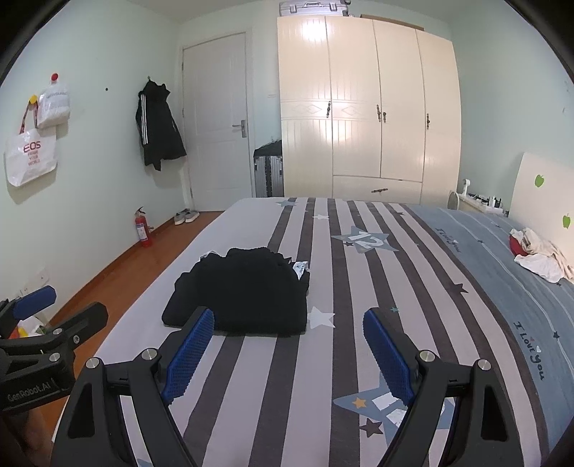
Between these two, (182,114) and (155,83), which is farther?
(182,114)

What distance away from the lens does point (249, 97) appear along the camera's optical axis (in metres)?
1.694

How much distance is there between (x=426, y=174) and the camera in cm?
147.5

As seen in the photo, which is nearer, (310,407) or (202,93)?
(310,407)

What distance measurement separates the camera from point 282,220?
86.6 centimetres

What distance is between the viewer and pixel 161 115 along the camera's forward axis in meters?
1.414

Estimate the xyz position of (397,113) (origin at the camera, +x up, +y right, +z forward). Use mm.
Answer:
(995, 814, 1315)

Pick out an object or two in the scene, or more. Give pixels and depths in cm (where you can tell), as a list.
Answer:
- headboard (542, 201)
- white label (300, 268): 51.3 cm

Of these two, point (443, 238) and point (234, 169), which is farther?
point (234, 169)

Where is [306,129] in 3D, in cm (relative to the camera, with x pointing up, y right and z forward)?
(85.3, 12.7, 148.6)

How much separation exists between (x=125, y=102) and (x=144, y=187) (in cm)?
80.2

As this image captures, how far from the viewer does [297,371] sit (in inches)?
12.21

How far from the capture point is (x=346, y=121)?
1415mm

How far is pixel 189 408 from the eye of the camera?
242 mm

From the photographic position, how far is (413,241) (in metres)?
0.665

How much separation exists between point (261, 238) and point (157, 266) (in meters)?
1.162

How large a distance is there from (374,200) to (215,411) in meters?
1.718

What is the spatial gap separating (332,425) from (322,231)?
613 millimetres
